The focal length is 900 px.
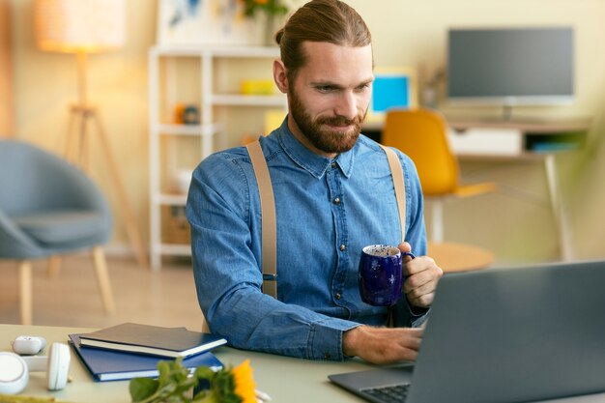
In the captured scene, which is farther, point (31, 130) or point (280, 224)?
point (31, 130)

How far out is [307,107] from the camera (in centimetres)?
157

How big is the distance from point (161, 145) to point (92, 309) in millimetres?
1492

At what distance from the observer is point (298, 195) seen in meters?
1.66

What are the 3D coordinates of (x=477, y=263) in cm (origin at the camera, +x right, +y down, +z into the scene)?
(62, 22, 319)

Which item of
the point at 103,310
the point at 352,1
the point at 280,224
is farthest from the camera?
the point at 352,1

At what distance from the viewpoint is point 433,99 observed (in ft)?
16.8

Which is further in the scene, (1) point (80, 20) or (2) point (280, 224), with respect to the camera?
(1) point (80, 20)

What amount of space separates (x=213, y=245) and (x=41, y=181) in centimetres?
299

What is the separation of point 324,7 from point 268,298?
54 centimetres

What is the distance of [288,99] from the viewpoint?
169 cm

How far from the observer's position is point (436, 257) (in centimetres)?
331

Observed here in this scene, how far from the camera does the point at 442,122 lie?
4.30m

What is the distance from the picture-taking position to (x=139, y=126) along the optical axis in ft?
17.8

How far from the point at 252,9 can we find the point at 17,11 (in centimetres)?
150

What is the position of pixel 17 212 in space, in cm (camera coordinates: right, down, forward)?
(-133, 5, 422)

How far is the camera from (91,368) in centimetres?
121

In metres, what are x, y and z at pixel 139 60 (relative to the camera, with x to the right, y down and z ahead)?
(-0.97, -0.84, 5.40)

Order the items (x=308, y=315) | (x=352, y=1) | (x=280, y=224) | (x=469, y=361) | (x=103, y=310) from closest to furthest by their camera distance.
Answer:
(x=469, y=361) → (x=308, y=315) → (x=280, y=224) → (x=103, y=310) → (x=352, y=1)

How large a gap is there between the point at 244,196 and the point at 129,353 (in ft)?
1.39

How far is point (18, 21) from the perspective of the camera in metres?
5.47

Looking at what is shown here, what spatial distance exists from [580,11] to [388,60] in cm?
109
